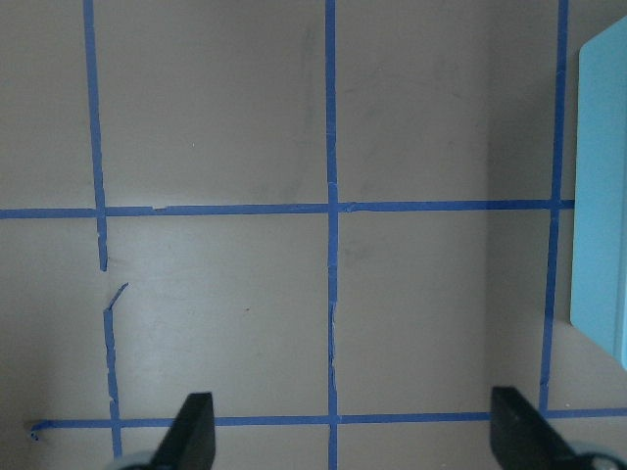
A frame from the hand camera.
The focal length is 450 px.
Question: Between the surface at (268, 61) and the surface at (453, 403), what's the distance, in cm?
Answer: 42

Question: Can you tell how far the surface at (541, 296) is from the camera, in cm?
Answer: 50

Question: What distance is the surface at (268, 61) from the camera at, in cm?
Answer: 46

